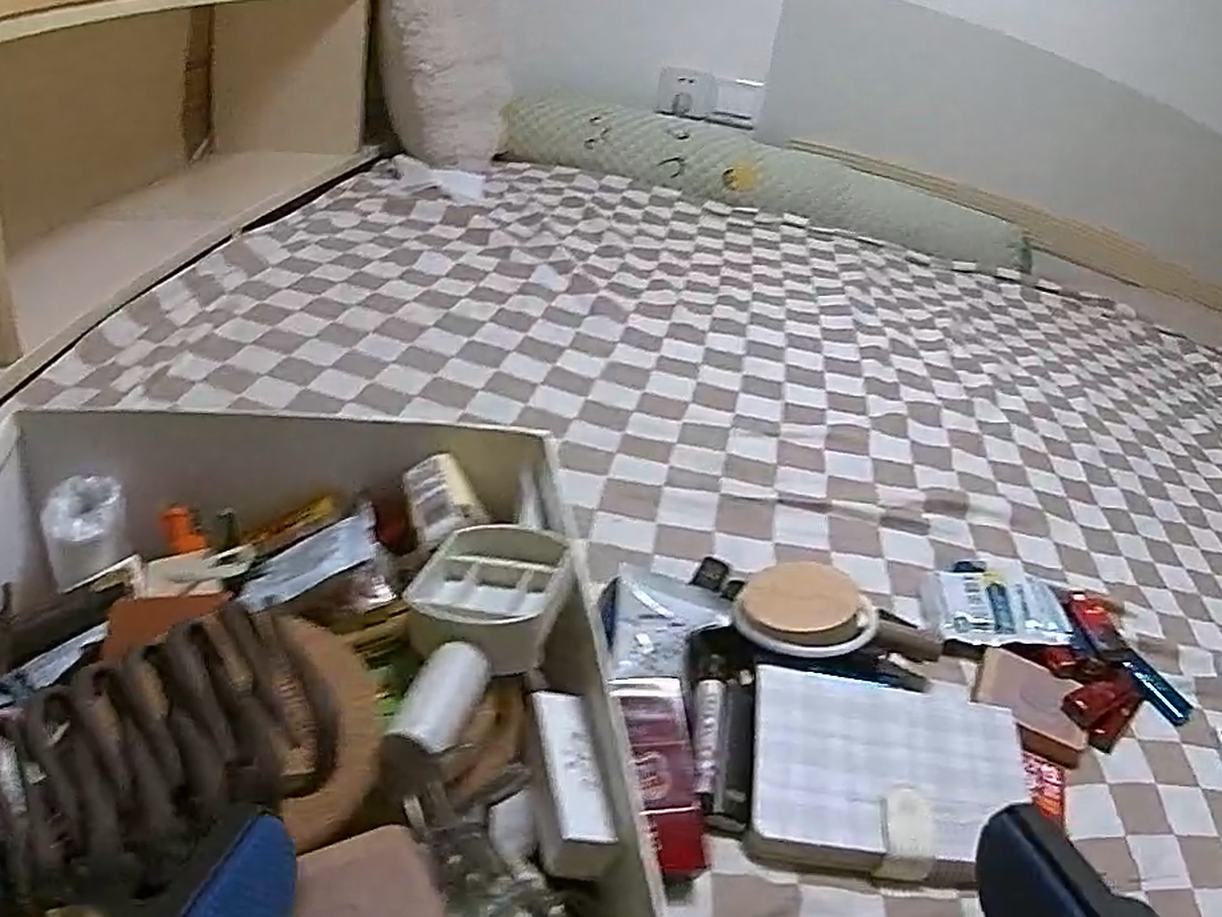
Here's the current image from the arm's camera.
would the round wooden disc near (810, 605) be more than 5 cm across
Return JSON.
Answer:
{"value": true}
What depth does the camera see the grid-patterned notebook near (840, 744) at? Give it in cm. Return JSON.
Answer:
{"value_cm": 37.7}
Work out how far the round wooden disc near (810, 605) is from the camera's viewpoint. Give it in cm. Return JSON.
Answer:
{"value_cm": 43.5}
